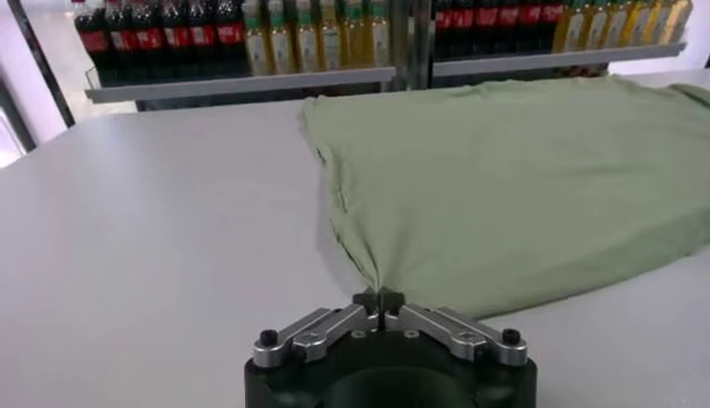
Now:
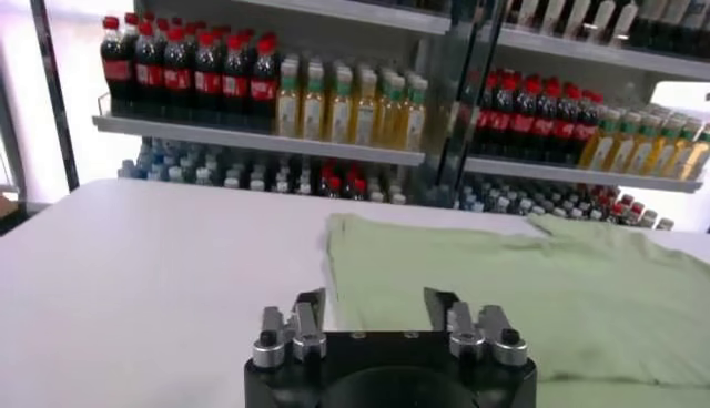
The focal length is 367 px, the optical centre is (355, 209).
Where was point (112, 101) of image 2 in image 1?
[99, 73]
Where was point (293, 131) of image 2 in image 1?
[267, 69]
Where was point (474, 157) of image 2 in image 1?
[444, 61]
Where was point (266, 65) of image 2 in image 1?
[228, 9]
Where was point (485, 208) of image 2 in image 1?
hidden
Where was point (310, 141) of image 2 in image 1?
[285, 75]
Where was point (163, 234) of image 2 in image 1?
[146, 140]
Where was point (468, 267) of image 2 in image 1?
[402, 124]
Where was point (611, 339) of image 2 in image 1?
[514, 148]
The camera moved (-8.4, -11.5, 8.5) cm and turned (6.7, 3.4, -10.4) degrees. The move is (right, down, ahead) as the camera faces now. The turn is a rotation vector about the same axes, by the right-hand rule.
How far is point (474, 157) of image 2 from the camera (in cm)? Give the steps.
Same point in image 1: (444, 61)
Lens distortion: small
With the camera's turn undone = (444, 61) rotated by (-6.7, -3.4, 10.4) degrees = (439, 126)
Parallax in x = 439 - 474 = -35 px
Pixels from centre = 439 - 355 = 84 px
Depth = (focal length * move right - pixels from centre * move ahead) / parallax = (367 * (-8.4) - 84 * 8.5) / (-35) = (-3082.8 - 714) / (-35) = -3796.8 / (-35) = 108.5 cm
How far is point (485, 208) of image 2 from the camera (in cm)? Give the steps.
Same point in image 1: hidden, so can't triangulate
Estimated depth ~ 121.9 cm
